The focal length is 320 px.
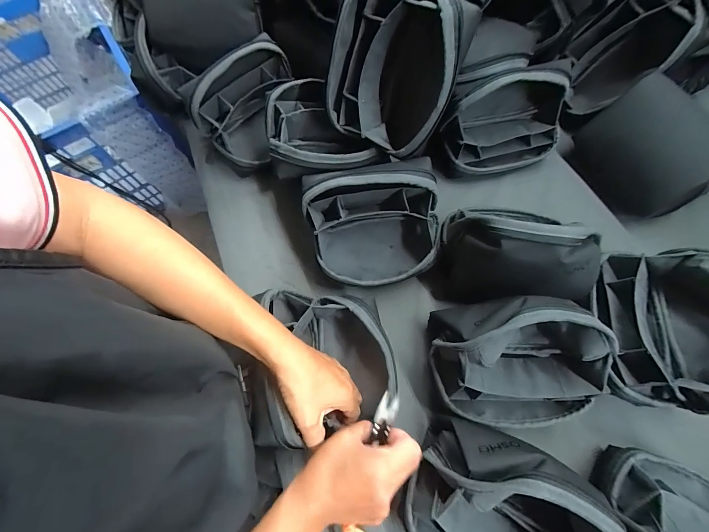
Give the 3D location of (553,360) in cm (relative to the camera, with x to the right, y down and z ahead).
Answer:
(21.8, 10.4, 34.5)

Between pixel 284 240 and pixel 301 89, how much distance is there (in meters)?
0.21

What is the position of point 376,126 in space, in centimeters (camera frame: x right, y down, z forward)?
(2.8, -17.3, 39.1)

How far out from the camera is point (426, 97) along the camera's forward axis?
38.3 cm

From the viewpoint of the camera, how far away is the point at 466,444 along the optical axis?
279mm

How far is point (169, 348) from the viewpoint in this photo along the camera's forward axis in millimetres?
211

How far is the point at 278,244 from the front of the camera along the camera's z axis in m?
0.48

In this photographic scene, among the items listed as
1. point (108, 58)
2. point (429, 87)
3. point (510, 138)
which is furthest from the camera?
point (108, 58)

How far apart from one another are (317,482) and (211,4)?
65.8 cm

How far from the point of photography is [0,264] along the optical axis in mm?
153

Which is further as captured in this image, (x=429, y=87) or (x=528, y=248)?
(x=429, y=87)

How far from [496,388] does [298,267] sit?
0.29 meters

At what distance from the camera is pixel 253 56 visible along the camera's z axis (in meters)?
0.46

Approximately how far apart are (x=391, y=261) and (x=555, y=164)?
29.8cm

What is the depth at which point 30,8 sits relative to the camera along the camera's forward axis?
5.610 feet

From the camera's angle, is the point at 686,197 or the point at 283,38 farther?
the point at 283,38

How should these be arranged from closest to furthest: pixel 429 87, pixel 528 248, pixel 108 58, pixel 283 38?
pixel 528 248 < pixel 429 87 < pixel 283 38 < pixel 108 58

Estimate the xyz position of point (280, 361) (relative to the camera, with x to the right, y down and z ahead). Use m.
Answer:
(-0.065, 0.085, 0.280)

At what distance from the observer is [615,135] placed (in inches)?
17.64

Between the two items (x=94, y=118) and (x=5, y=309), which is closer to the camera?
(x=5, y=309)

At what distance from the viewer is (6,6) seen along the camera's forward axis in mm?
1705

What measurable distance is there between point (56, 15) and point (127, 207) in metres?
2.00

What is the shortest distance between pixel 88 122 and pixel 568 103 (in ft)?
4.75
